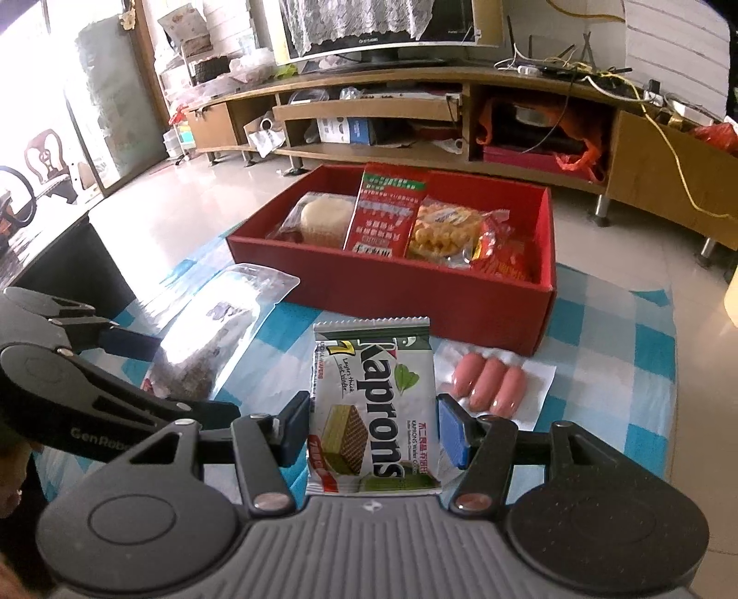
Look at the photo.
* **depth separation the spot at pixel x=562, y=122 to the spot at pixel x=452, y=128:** 30.2 cm.
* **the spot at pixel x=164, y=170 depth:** 196.1 cm.
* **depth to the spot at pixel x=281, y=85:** 96.6 cm.
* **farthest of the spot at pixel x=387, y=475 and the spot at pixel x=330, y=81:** The spot at pixel x=330, y=81.
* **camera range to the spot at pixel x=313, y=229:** 32.0 cm.
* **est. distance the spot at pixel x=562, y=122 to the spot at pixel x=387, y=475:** 93.9 cm.
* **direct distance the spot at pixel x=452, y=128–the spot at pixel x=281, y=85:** 60.9 cm.
